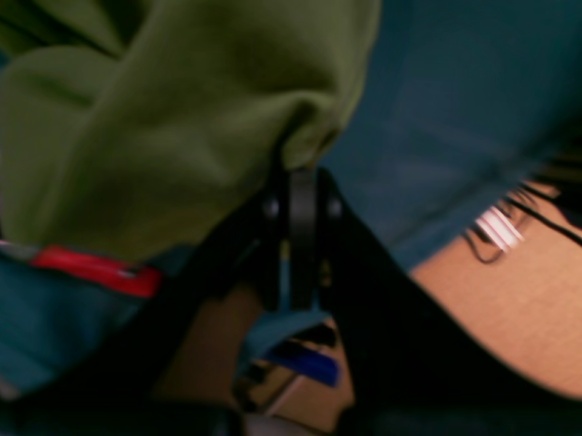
1. Estimate the distance from the camera to the red marker at (96, 269). Give it in inches. No need to be exact. Number only.
8
2. distance camera the surface at (425, 163)
Give it in inches. No need to be exact. Number only.
7
3. Find the distance between the surface at (484, 45) and the red marker at (96, 269). Give it in inches. No need to be exact. Number only.
10
4. Find the distance between the surface at (425, 163) and the surface at (528, 28). Give it in inches. No need to be exact. Number only.
3
5. Which one is farther, camera-wise: the surface at (69, 297) or the surface at (528, 28)?
surface at (69, 297)
